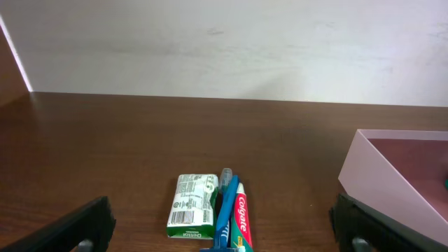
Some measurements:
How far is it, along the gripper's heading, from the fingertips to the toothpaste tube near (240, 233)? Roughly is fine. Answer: approx. 4 inches
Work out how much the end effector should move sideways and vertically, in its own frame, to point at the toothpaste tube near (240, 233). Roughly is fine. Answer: right: 1 inch and down: 6 inches
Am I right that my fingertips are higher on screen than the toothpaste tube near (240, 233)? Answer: yes
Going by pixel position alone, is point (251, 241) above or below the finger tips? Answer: below
